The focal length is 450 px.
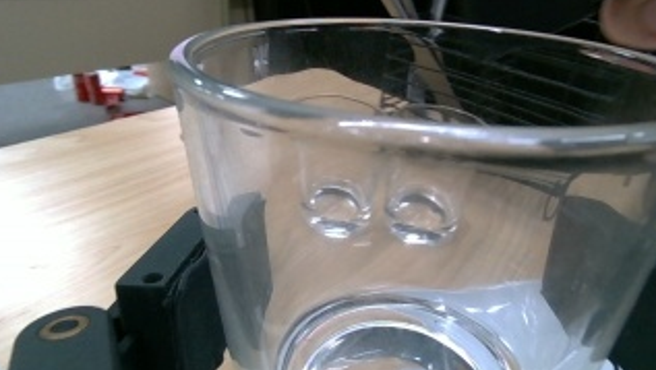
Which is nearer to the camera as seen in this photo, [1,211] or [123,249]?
[123,249]

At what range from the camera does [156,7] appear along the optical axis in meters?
1.659

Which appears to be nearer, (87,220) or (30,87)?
(87,220)

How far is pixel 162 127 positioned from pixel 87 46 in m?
1.302

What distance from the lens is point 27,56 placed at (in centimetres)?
142.5

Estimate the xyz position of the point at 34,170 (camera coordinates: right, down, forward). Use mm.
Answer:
(-230, -11, 371)

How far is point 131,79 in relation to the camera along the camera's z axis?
237.3 cm

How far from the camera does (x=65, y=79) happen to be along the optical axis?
2302 mm

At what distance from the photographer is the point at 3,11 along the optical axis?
1332mm

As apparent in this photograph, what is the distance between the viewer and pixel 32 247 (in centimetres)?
29.2

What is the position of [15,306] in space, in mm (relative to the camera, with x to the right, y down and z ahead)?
(-166, 66, 250)

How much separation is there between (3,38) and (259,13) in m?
0.736

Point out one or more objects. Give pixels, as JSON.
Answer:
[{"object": "glass", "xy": [423, 263]}]

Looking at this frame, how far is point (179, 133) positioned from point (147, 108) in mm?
1897

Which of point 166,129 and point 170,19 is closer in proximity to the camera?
point 166,129

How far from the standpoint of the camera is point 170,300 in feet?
0.227

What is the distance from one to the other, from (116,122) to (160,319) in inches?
17.32

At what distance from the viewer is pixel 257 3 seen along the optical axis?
1.547 m
